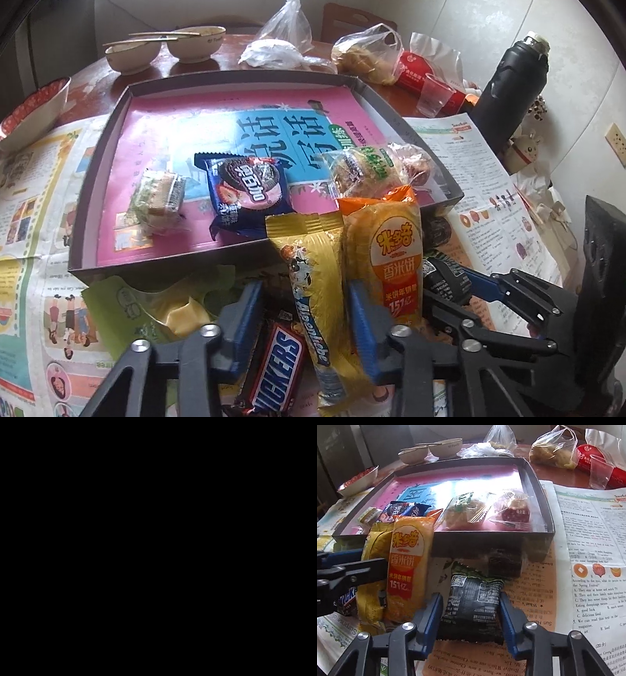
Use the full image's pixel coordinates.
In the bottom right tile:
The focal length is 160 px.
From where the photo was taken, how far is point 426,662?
0.10m

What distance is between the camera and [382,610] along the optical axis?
11.7cm

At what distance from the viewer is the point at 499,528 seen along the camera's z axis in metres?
0.14

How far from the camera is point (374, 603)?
117 millimetres

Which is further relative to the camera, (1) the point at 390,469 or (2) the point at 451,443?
(1) the point at 390,469

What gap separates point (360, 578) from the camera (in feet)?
0.32

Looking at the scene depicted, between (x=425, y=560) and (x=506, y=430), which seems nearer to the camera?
(x=425, y=560)

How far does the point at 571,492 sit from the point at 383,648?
0.34m

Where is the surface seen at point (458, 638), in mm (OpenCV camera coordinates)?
(-10, 64, 100)

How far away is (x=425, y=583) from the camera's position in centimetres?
11.2

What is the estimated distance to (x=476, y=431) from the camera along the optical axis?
3.303 ft

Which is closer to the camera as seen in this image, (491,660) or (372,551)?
(491,660)

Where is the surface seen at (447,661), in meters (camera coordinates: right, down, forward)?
(-0.018, 0.087, 0.099)

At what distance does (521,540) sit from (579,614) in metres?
0.09

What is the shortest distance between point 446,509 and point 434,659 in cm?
14.5

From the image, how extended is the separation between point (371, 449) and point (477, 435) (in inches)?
32.41

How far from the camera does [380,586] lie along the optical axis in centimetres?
12.2
